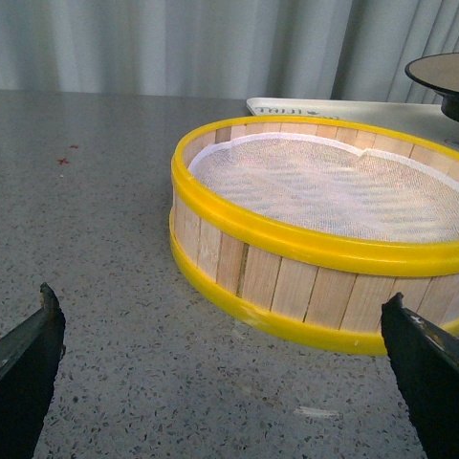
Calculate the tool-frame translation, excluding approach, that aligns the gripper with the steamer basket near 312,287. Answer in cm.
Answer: Move 5.3 cm to the right and 4.5 cm down.
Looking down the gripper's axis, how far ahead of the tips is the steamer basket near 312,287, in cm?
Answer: Close to 7.0 cm.
